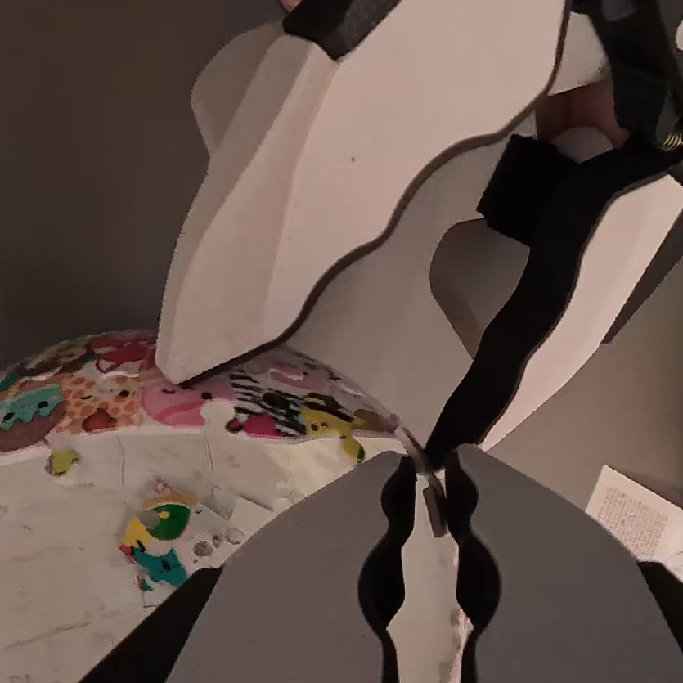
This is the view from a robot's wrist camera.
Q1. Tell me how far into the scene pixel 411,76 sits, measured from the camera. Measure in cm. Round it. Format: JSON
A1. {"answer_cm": 11}

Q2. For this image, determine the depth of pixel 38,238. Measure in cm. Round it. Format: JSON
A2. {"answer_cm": 21}

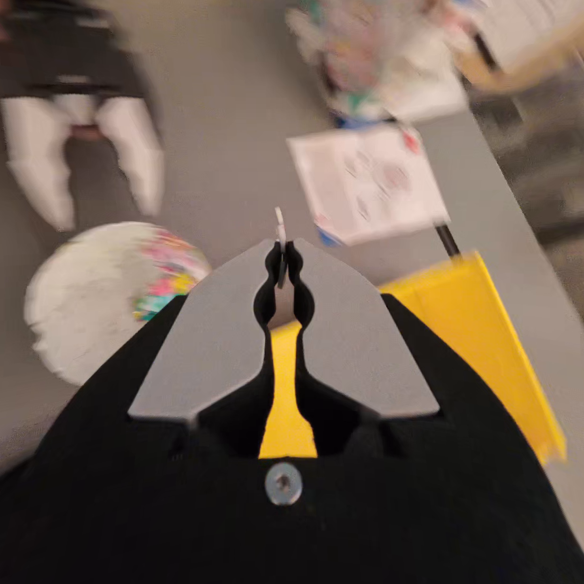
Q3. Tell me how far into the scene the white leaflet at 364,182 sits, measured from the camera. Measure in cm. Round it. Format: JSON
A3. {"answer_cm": 42}

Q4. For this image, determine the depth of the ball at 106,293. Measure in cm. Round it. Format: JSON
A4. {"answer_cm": 27}

